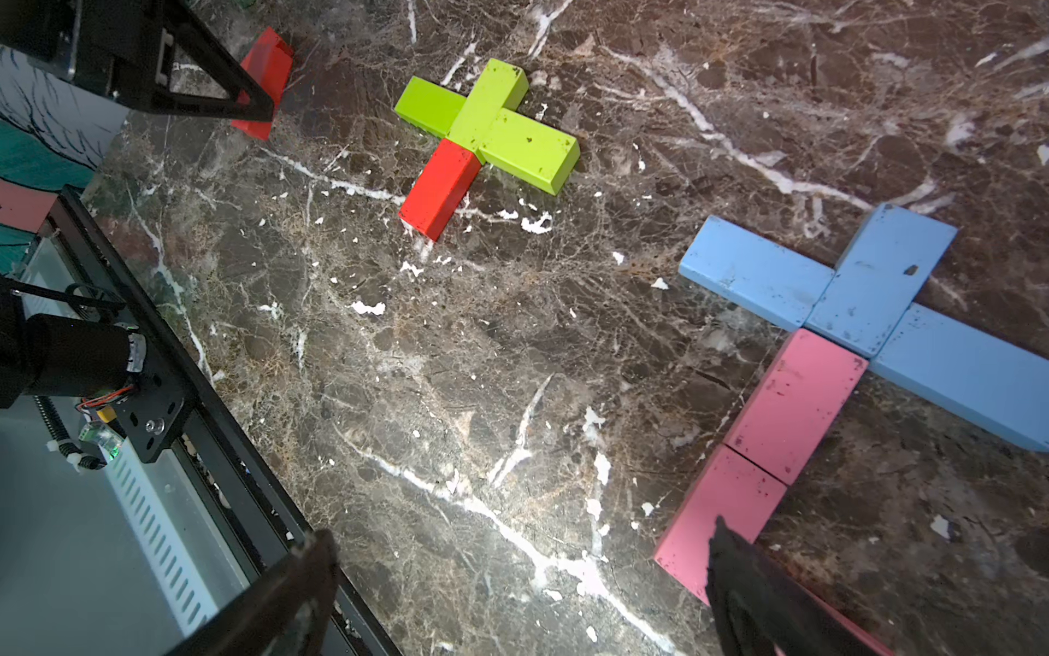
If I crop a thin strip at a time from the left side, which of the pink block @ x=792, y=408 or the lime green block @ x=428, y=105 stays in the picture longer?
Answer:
The pink block
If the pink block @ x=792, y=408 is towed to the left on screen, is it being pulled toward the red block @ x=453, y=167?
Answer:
Yes
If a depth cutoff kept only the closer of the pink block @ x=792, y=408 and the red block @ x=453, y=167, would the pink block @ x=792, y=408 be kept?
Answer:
Yes
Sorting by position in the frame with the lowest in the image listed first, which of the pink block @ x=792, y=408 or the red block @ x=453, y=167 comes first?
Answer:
The pink block
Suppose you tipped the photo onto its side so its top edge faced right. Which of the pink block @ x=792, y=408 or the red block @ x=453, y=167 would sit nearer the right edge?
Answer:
The red block
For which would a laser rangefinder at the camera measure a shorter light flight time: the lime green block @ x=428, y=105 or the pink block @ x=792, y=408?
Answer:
The pink block
